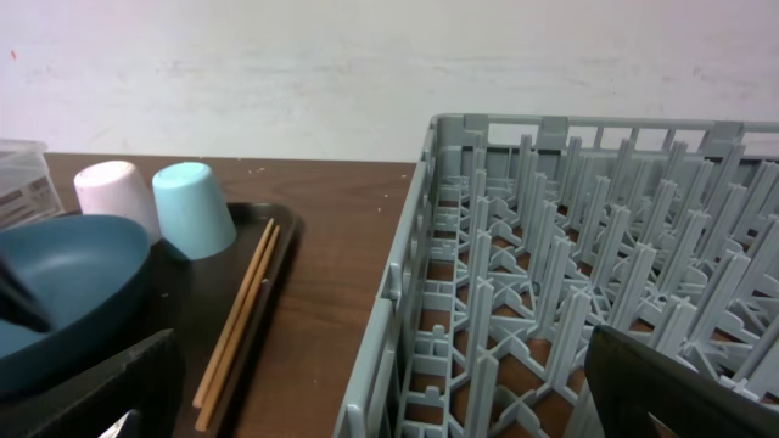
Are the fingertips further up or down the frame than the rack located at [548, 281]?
down

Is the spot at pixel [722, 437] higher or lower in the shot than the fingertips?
lower

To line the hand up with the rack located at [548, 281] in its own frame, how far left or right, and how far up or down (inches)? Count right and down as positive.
(4.6, 3.6)

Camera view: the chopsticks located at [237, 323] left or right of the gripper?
left

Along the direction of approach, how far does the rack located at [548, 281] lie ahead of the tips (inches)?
6.7

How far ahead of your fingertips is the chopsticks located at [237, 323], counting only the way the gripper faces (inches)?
7.2

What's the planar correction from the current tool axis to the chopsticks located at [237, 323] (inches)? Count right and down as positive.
(-4.8, 5.5)

